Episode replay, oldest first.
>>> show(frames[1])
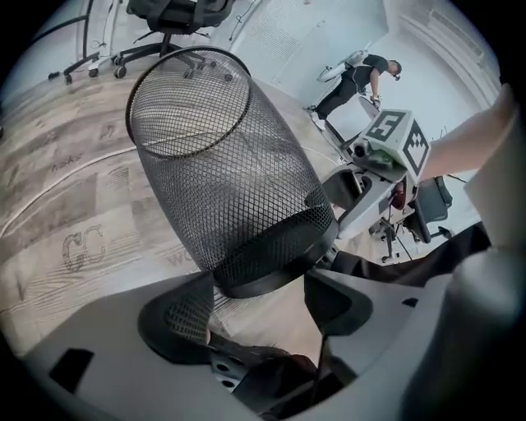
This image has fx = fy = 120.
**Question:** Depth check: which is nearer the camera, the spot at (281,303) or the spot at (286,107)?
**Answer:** spot at (281,303)

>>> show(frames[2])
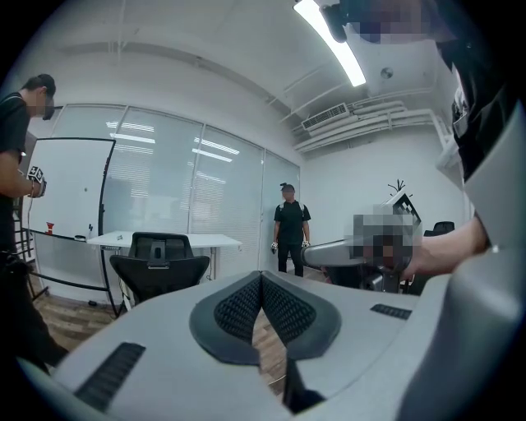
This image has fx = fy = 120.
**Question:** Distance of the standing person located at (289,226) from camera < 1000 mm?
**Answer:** nope

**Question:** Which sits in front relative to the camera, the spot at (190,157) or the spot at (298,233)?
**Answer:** spot at (190,157)

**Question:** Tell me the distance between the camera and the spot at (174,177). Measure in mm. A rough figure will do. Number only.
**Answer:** 1226

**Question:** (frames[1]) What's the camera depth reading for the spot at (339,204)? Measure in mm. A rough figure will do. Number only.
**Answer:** 214

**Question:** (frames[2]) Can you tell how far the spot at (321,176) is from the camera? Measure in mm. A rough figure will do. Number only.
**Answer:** 2500

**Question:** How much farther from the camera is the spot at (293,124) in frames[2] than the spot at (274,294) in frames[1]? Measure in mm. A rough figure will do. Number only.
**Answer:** 2333

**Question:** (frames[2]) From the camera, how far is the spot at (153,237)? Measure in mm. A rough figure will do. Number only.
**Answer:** 456

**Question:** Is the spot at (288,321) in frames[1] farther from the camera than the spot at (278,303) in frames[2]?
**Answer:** yep

